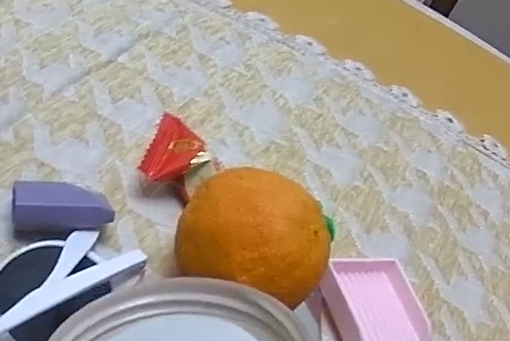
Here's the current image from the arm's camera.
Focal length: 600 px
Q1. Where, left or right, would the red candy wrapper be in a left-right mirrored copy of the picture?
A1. right

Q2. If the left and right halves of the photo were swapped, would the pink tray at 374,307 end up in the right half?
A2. no

